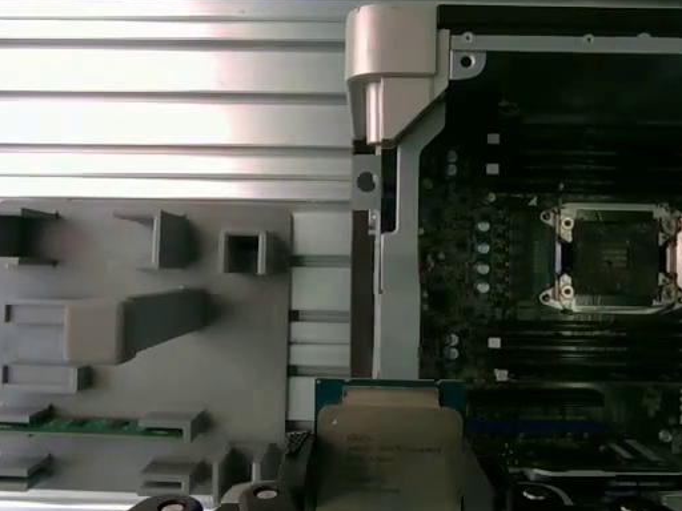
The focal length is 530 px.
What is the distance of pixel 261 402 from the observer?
380 millimetres

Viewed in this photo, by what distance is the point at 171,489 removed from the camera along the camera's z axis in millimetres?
358

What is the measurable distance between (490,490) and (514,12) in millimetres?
183

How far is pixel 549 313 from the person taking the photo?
0.356m

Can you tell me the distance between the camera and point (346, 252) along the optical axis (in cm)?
38.6

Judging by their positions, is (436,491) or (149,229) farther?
(149,229)

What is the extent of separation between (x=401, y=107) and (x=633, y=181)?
0.223 m

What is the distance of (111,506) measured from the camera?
0.388 meters

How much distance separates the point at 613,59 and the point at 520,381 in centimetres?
21.5

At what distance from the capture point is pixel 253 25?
392 millimetres

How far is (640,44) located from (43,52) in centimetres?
40.1

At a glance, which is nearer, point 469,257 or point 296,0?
point 469,257

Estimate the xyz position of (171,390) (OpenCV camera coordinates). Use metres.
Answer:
(-0.121, 0.097, 0.383)

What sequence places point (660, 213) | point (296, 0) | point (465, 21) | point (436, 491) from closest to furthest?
1. point (436, 491)
2. point (465, 21)
3. point (660, 213)
4. point (296, 0)

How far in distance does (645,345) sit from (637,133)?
0.475 ft

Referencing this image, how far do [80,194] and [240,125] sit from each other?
0.425 feet

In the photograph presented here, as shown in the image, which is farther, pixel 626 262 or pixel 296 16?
pixel 296 16

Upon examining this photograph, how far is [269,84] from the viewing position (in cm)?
39.0

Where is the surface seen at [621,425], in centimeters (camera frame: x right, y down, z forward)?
(19.1, 11.6, 35.4)

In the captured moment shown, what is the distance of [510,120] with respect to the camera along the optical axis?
1.155 feet

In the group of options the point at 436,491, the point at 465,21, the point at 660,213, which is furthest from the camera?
the point at 660,213

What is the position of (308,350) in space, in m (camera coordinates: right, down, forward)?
(-0.023, 0.069, 0.385)

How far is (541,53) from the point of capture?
215 mm
